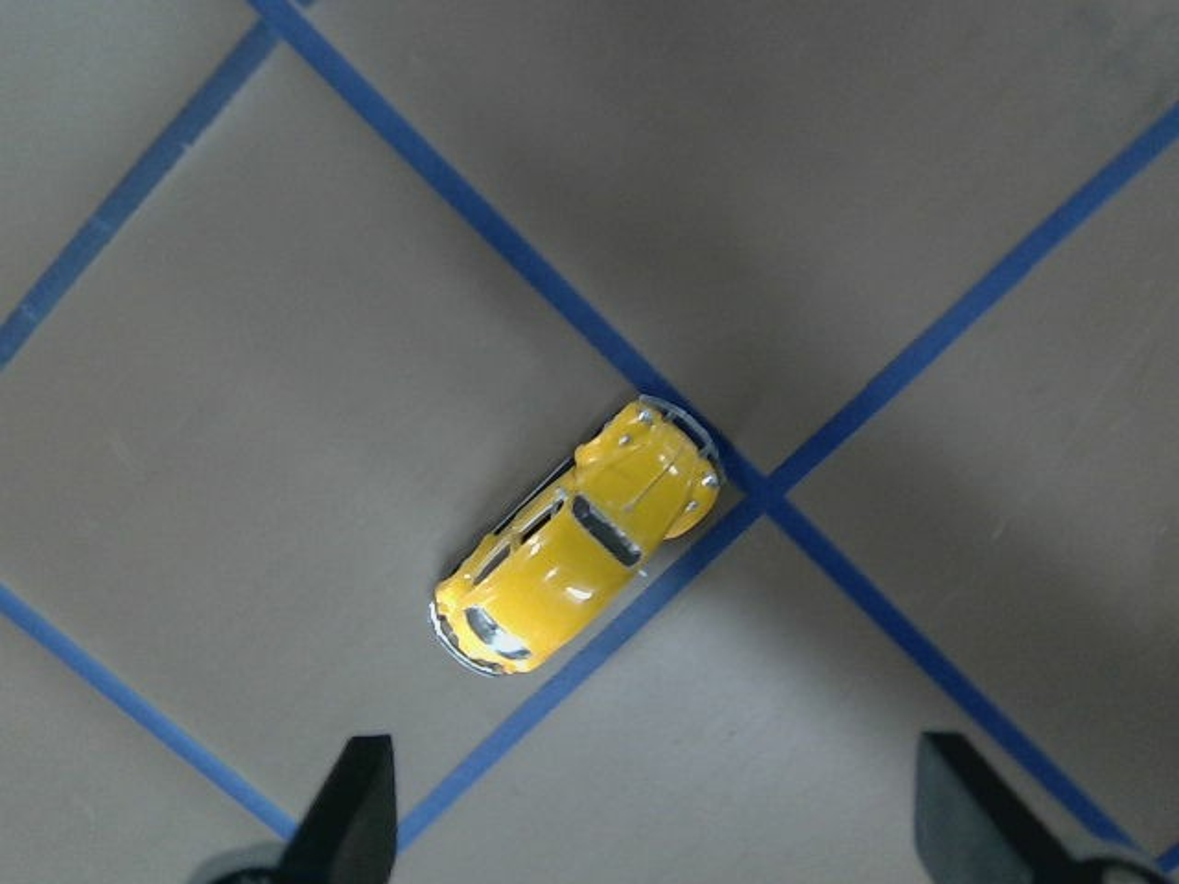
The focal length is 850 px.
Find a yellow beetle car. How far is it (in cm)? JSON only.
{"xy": [640, 483], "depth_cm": 29.3}
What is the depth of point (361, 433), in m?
0.32
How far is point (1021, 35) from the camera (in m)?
0.29
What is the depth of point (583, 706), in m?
0.35
